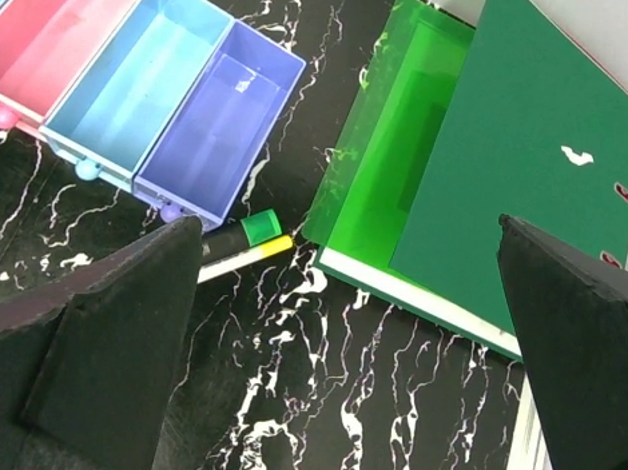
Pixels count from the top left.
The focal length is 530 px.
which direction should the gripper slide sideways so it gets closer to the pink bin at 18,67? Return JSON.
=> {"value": "left"}
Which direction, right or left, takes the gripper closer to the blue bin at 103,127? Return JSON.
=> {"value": "left"}
